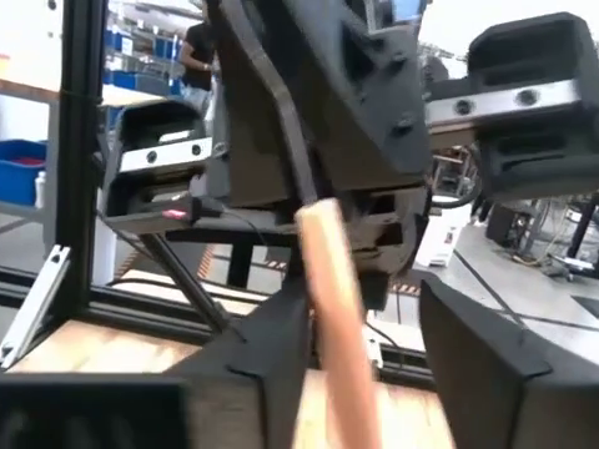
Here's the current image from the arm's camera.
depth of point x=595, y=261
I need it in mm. 3961 mm
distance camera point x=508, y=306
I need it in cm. 306 cm
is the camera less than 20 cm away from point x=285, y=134 yep
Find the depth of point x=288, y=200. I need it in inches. 5 in
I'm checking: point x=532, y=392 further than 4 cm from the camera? yep
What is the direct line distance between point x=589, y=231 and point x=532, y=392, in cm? 525 cm
